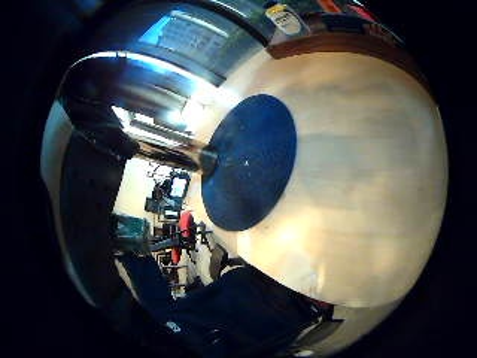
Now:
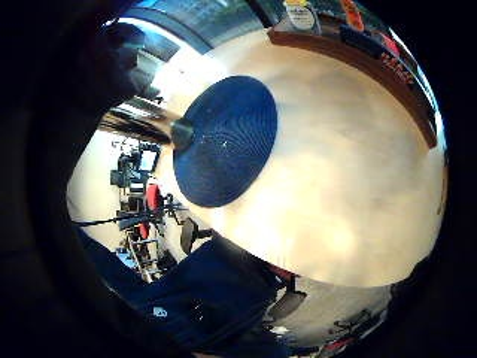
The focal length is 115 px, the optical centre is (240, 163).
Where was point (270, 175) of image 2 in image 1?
[296, 189]
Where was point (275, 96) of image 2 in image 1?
[288, 105]
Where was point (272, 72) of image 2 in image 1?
[280, 84]
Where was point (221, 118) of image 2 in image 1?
[241, 139]
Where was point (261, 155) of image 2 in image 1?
[284, 169]
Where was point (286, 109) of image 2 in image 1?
[301, 115]
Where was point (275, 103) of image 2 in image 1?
[290, 113]
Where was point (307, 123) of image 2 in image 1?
[326, 123]
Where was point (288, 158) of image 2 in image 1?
[313, 167]
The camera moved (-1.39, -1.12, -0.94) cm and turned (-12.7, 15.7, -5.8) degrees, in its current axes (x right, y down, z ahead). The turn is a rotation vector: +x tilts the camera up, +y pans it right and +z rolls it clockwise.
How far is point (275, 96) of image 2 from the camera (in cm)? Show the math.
In image 1: (288, 105)
Lens distortion: too large to triangulate
Depth ≈ 16.1 cm
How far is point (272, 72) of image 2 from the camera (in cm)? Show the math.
In image 1: (280, 84)
Lens distortion: too large to triangulate
Depth ≈ 16.7 cm
